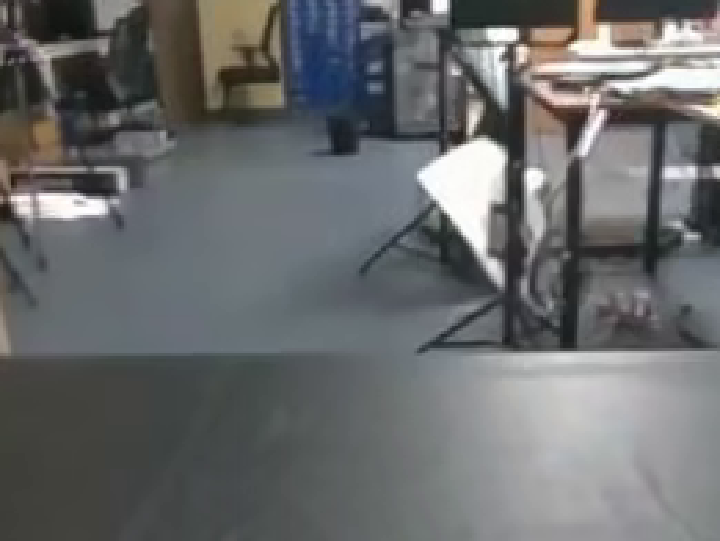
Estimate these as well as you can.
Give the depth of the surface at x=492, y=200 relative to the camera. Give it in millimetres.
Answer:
The surface at x=492, y=200 has a depth from the camera of 3421 millimetres.
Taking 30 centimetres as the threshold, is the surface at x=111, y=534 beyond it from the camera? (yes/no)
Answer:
Yes.
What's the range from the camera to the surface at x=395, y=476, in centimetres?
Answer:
The surface at x=395, y=476 lies at roughly 48.3 centimetres from the camera.
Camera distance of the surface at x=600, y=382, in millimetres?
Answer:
Measured from the camera, the surface at x=600, y=382 is 580 millimetres away.
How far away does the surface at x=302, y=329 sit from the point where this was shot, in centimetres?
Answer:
The surface at x=302, y=329 sits 299.6 centimetres from the camera.
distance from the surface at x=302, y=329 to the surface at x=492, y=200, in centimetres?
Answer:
The straight-line distance between the surface at x=302, y=329 and the surface at x=492, y=200 is 92.1 centimetres.
